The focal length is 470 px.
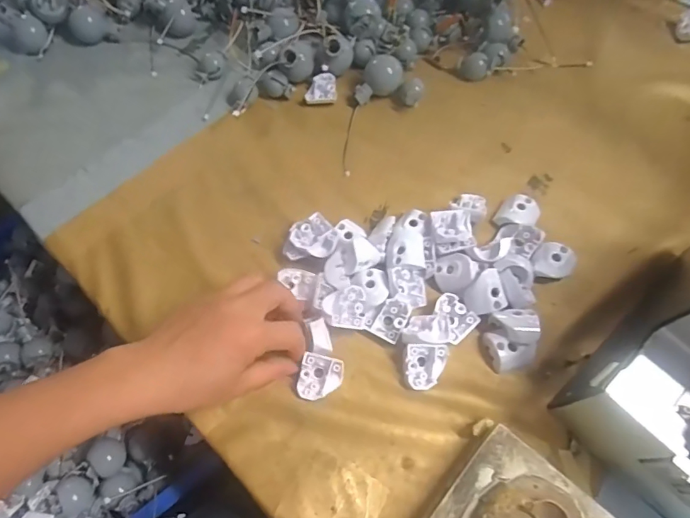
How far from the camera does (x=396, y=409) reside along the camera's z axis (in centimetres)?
34.1

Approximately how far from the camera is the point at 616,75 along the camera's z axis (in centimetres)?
51.9

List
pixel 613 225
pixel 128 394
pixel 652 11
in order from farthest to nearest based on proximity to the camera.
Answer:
pixel 652 11 → pixel 613 225 → pixel 128 394

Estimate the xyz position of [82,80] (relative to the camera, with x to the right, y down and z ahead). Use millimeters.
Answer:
(-273, -184, 465)

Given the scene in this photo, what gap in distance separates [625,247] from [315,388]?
0.284 metres

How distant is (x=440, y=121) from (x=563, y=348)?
24.2cm

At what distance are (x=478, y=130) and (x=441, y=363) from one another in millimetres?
244

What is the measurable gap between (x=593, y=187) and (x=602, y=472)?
24.3 cm

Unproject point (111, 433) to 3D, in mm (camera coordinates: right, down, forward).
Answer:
(-241, 180, 465)

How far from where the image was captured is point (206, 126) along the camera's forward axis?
44.7 cm

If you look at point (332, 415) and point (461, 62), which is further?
point (461, 62)

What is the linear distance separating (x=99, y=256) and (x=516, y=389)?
0.345m

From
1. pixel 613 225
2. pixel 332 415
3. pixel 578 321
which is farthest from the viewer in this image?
pixel 613 225

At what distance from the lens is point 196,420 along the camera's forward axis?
33.1cm

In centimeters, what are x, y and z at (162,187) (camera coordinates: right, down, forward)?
(-16.5, -6.4, 41.1)

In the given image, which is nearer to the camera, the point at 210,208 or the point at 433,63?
the point at 210,208

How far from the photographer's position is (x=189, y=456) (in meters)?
0.461

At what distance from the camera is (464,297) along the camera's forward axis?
37.0 centimetres

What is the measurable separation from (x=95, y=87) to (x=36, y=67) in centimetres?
7.9

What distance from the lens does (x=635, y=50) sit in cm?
54.5

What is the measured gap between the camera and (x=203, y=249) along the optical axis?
15.15 inches

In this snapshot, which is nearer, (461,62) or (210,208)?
(210,208)

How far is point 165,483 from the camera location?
44.9cm
